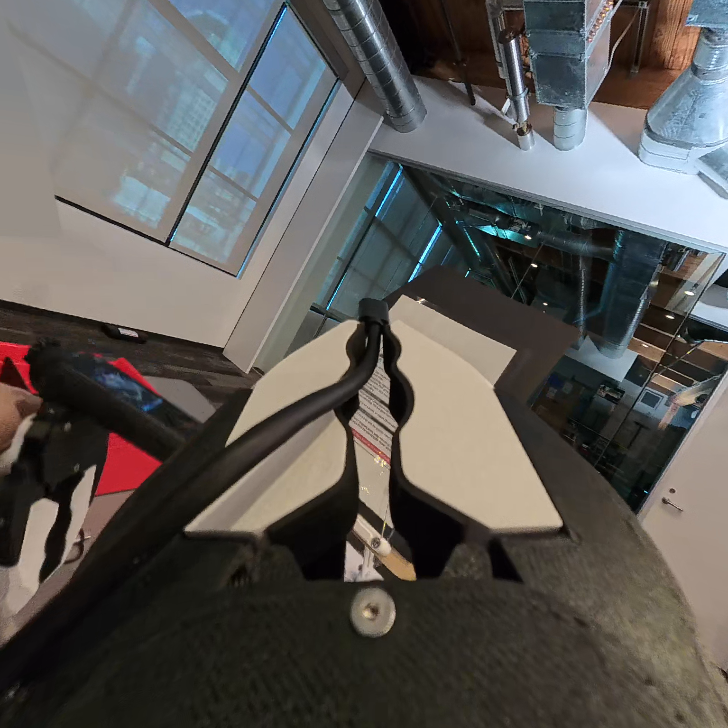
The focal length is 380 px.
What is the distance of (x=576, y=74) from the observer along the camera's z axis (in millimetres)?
1951

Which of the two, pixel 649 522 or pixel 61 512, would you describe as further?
pixel 649 522

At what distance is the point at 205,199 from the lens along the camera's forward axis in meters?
3.065

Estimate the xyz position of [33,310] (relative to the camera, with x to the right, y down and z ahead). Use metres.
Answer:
(-2.189, -0.372, 2.613)

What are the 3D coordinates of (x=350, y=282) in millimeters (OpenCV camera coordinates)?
(-168, -1083, 4940)

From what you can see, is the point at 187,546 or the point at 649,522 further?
the point at 649,522

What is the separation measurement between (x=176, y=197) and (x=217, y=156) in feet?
1.516

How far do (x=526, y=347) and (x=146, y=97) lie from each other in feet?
10.045

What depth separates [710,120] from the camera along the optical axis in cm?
187.3

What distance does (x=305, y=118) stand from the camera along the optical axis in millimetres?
3340

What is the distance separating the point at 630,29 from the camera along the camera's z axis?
224.4cm

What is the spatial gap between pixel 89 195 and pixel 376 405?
291.0cm

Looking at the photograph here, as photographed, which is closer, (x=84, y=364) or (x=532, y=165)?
(x=84, y=364)

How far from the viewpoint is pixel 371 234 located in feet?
15.689

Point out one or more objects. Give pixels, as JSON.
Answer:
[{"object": "black usb-c cable", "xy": [317, 407]}]

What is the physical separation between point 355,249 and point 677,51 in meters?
3.282

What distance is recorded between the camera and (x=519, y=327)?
59.5 centimetres

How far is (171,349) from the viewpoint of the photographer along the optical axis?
323.9 centimetres
